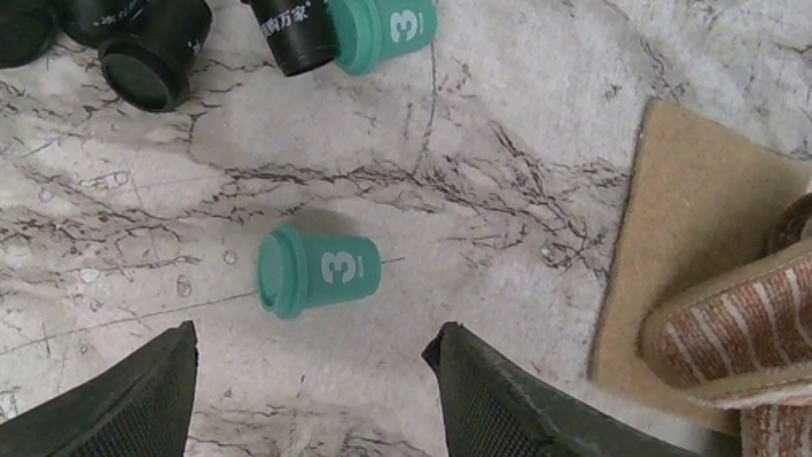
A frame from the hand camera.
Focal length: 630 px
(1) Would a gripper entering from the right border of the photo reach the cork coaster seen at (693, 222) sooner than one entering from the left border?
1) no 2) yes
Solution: 2)
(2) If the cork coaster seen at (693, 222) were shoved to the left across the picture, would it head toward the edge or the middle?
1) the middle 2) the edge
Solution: 1)
